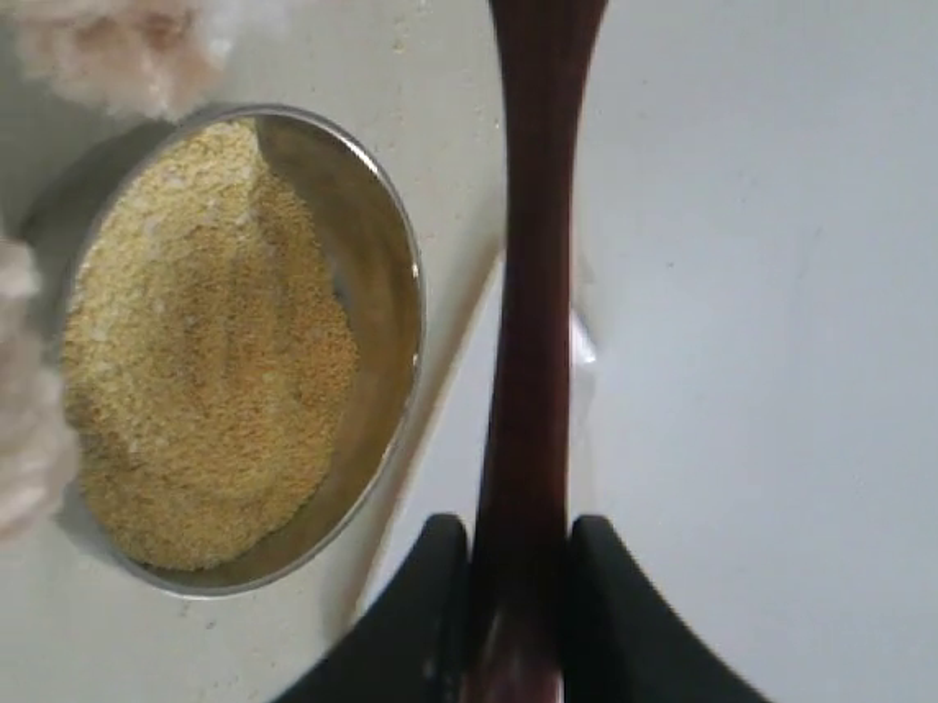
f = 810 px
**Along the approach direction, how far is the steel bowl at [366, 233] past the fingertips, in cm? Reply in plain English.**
Along the tool axis, the steel bowl at [366, 233] sits beyond the tool tip by 16.9 cm.

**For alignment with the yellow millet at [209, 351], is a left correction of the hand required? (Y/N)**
Y

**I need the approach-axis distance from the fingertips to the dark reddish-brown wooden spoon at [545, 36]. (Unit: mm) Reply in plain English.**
The forward distance from the fingertips along the gripper's pointing direction to the dark reddish-brown wooden spoon at [545, 36] is 12 mm.

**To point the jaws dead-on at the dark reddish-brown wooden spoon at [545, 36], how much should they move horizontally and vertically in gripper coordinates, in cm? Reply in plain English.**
Aligning the claw with the dark reddish-brown wooden spoon at [545, 36] in the gripper frame takes 0.4 cm to the right and 7.4 cm up.

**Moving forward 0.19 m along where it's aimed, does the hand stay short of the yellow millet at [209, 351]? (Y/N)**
N

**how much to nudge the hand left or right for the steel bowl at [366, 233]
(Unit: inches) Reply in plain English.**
The off-center distance of the steel bowl at [366, 233] from the gripper centerline is 2.0 in to the left.

